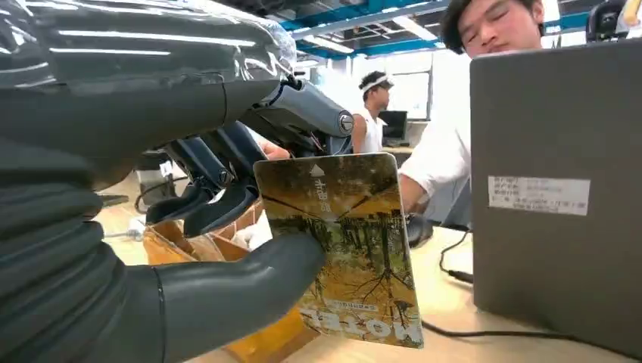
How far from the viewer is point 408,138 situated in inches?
107.93

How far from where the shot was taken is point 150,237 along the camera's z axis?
1.125 feet
